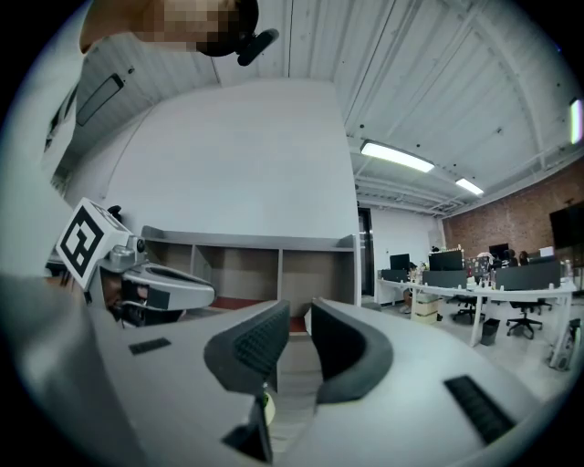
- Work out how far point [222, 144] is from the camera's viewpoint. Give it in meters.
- Looks like 0.670m.
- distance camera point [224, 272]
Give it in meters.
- It's about 0.525m away.
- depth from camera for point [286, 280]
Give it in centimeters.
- Roughly 53.2cm.
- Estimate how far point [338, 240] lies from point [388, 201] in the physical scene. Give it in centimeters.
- That's roughly 373.9cm.
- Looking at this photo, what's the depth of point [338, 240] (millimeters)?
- Point [338, 240] sits about 572mm away.
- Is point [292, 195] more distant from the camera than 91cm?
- no
